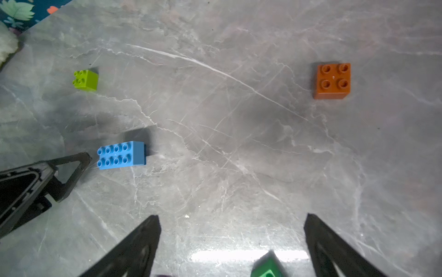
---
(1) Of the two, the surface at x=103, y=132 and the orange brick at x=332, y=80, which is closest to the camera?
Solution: the orange brick at x=332, y=80
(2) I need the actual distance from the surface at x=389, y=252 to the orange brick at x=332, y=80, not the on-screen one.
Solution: 17 cm
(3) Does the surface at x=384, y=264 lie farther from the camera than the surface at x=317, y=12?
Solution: no
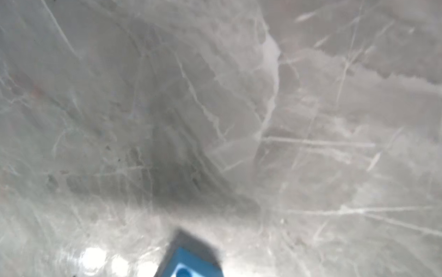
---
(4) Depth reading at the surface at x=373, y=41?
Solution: 15 cm
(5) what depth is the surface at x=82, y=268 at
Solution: 12 cm
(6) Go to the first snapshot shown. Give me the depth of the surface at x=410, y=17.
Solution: 17 cm
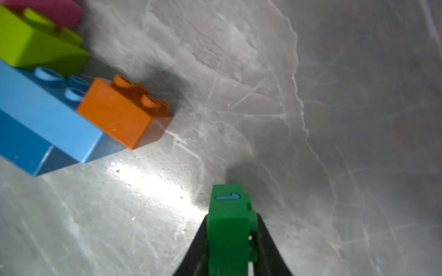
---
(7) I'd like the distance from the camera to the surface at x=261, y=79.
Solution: 11 cm
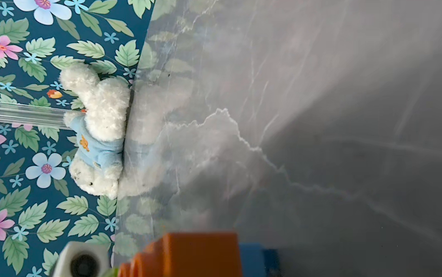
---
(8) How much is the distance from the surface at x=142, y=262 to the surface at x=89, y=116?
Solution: 54 cm
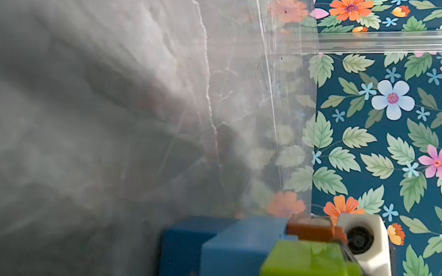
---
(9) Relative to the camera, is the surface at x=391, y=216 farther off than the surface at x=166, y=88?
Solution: yes
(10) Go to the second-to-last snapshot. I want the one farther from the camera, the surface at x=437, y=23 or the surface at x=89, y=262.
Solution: the surface at x=89, y=262
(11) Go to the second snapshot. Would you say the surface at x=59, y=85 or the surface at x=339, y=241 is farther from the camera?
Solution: the surface at x=339, y=241
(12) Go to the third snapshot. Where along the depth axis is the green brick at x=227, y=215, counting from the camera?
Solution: 7 cm
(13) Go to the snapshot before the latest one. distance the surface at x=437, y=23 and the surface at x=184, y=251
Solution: 8 cm
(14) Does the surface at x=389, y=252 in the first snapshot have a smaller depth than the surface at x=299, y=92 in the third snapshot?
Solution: no
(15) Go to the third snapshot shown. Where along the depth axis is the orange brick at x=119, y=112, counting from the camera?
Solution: 8 cm
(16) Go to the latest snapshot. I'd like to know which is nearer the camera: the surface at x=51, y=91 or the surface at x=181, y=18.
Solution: the surface at x=51, y=91
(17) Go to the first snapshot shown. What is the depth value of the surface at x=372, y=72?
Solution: 17 cm
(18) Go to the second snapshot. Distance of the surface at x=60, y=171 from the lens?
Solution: 12 cm
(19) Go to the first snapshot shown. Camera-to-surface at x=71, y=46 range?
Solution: 35 cm
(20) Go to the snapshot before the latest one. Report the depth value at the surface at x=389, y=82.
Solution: 8 cm
